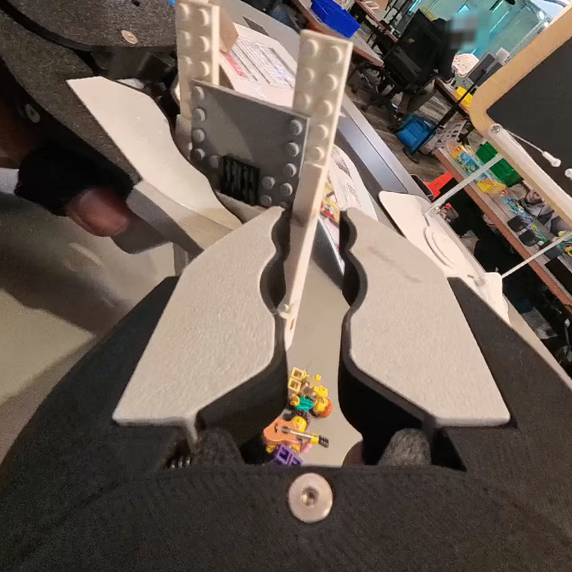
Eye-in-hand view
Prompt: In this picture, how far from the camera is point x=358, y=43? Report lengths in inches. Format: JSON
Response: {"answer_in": 95.0}

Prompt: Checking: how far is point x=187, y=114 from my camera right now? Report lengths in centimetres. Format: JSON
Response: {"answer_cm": 13.9}

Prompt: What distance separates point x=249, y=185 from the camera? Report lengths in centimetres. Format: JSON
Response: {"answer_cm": 14.3}

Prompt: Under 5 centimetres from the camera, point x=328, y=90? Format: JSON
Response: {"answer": false}

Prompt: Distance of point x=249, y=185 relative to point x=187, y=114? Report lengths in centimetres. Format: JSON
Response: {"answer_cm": 3.6}

